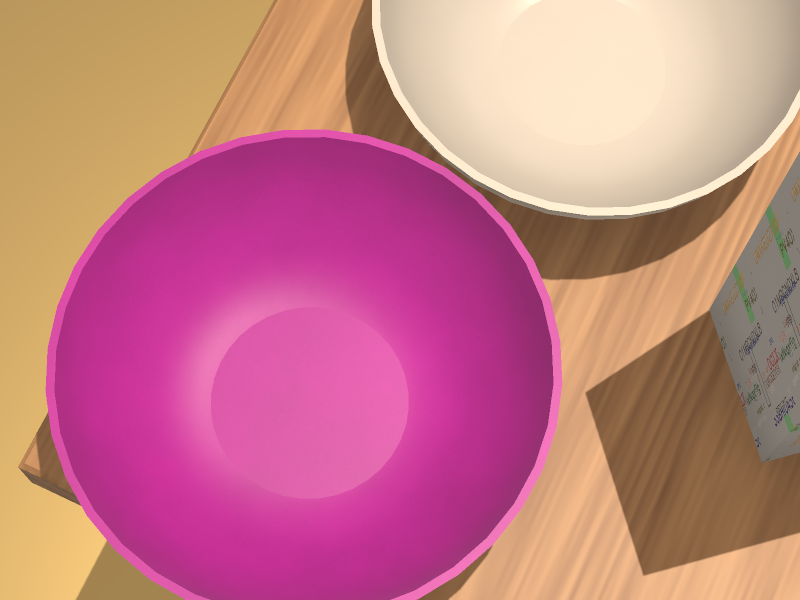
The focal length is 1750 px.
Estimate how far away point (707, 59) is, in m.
0.68
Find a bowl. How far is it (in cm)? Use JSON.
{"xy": [304, 372], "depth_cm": 64.3}
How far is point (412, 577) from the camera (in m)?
0.59
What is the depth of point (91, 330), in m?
0.61
